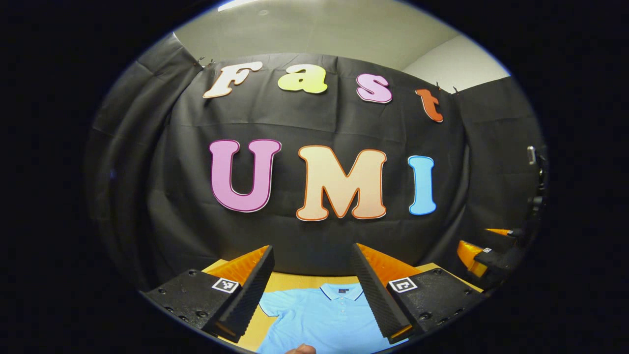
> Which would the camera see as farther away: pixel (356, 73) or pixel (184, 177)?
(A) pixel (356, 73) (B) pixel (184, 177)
A
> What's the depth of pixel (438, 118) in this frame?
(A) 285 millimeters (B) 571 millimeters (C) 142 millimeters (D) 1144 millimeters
B
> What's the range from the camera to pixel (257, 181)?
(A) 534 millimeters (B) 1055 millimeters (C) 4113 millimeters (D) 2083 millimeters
A
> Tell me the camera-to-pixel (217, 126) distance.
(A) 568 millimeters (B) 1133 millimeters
A
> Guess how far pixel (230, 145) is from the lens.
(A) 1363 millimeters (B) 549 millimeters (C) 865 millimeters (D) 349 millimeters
B
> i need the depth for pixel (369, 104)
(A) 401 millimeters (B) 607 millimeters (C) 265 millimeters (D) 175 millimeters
B
